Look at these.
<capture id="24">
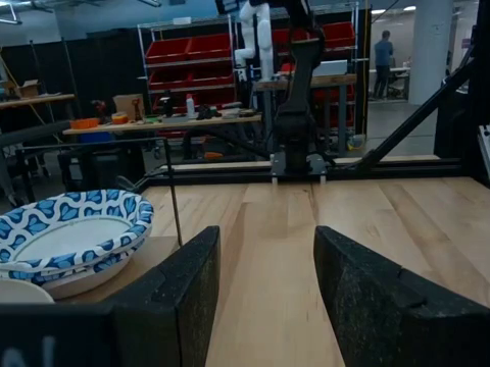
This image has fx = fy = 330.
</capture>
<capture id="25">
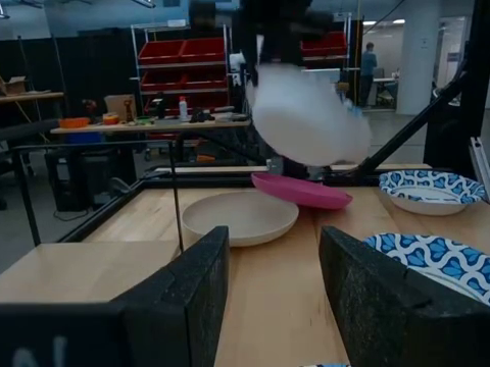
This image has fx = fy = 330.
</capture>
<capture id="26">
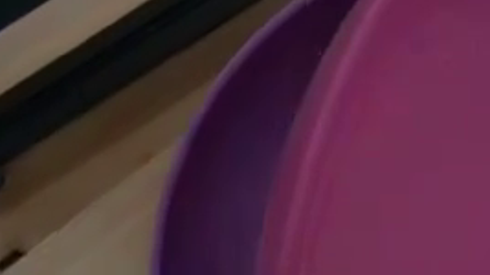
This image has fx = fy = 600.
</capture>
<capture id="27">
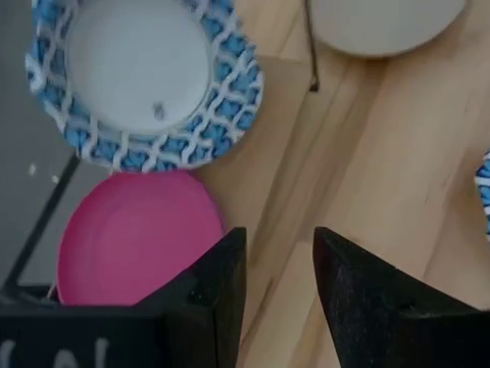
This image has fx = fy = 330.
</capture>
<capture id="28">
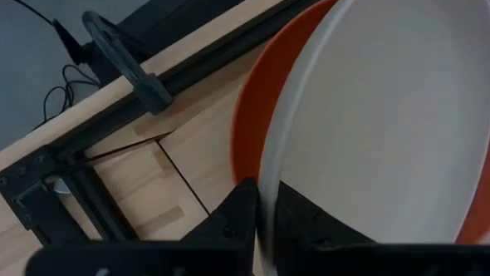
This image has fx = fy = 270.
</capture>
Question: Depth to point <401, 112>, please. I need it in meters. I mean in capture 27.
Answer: Looks like 0.39 meters.

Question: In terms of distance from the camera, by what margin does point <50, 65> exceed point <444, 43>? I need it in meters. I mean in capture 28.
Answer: It's 0.95 meters farther away.

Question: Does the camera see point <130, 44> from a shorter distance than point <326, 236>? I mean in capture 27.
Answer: no

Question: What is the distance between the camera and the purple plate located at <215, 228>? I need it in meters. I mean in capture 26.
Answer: Its depth is about 0.17 meters.

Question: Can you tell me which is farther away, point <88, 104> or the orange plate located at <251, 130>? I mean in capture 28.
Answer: That's point <88, 104>.

